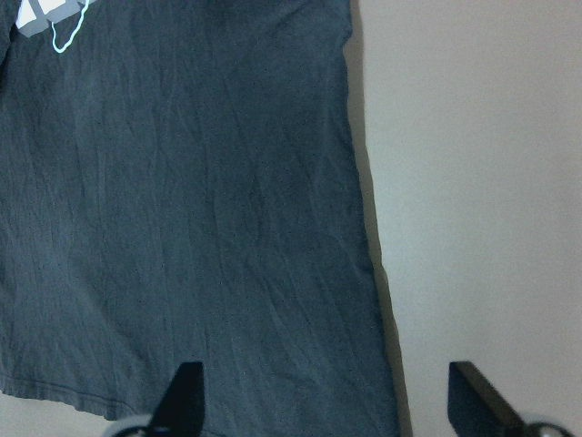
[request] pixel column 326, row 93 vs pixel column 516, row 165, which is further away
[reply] It would be pixel column 326, row 93.
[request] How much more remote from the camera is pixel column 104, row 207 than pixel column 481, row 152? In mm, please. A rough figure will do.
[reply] Pixel column 104, row 207 is 165 mm farther back.
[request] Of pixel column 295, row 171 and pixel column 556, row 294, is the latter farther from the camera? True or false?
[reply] False.
